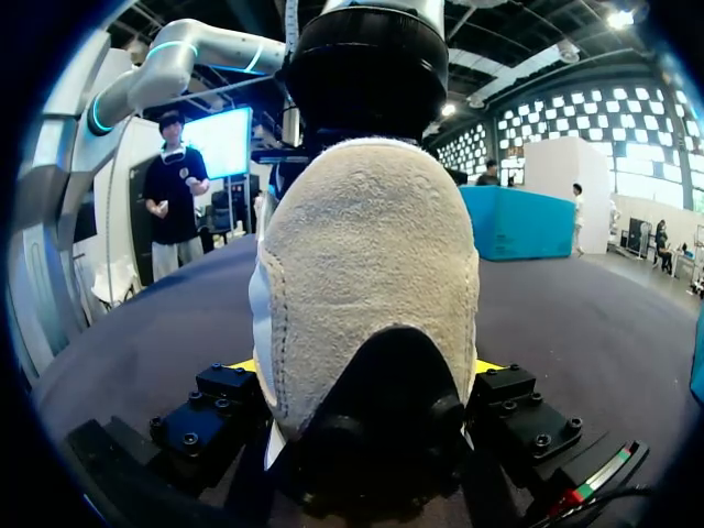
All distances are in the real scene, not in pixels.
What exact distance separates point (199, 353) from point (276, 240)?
0.159 meters

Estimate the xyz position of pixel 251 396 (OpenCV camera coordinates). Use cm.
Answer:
(-4.3, 4.6, 6.8)

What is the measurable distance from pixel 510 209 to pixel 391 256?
413mm

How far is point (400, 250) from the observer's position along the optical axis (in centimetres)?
5.7

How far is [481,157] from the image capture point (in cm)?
548.8

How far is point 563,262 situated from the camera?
1.226ft

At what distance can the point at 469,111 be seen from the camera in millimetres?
5109

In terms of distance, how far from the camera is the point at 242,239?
2.413ft

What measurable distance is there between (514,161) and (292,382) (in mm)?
6637

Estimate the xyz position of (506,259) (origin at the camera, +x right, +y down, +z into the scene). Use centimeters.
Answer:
(26.8, -2.2, 39.0)

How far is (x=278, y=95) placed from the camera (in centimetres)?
419.3

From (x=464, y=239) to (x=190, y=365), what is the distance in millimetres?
194

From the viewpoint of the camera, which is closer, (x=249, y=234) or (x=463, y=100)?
(x=249, y=234)

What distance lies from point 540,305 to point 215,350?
0.331 m

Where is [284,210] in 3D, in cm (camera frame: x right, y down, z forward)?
(-2.3, -1.7, 6.0)

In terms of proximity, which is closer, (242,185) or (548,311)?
(548,311)

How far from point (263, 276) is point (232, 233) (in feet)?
11.126

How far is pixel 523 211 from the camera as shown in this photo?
1.192 ft

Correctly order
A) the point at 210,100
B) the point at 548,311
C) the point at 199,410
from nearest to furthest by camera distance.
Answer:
the point at 199,410 → the point at 548,311 → the point at 210,100

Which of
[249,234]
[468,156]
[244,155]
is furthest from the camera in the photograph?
[468,156]

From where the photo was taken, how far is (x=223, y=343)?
0.529 ft

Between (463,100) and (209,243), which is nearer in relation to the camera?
(209,243)

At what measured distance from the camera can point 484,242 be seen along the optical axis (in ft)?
1.308
